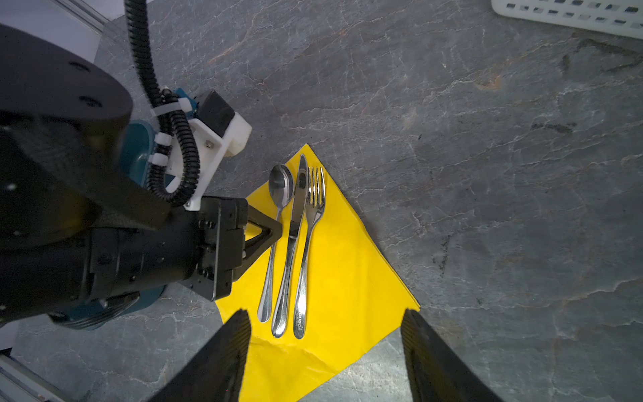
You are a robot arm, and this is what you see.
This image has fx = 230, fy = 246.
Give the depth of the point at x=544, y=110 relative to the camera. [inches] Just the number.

8

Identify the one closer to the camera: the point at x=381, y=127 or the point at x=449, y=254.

point at x=449, y=254

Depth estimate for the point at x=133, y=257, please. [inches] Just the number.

5

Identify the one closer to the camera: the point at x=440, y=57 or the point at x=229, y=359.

point at x=229, y=359

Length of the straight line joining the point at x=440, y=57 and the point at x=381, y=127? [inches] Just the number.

3

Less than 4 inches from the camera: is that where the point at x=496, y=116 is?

no

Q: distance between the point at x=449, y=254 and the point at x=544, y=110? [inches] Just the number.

6

